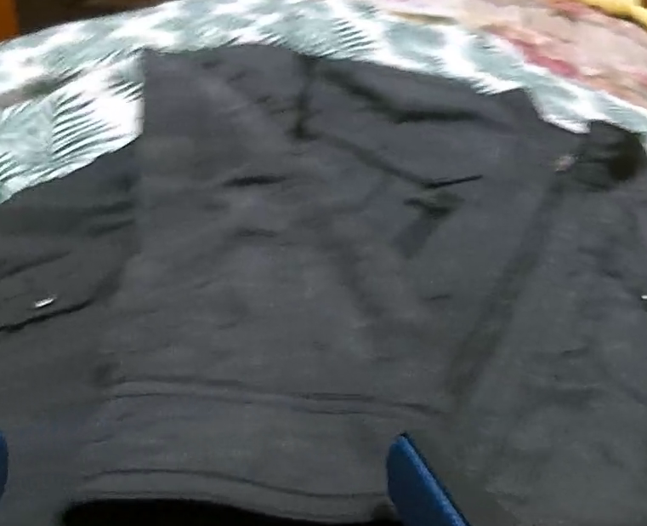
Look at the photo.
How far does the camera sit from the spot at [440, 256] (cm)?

29.0cm

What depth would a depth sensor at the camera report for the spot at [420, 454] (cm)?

10.3cm

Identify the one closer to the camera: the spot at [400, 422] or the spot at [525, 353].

The spot at [400, 422]

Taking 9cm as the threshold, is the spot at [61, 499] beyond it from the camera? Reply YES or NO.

YES

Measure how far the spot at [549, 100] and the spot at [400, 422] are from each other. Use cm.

57.1cm

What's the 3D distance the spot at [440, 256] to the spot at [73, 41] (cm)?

56.8cm

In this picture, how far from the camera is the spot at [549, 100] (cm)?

60.0cm

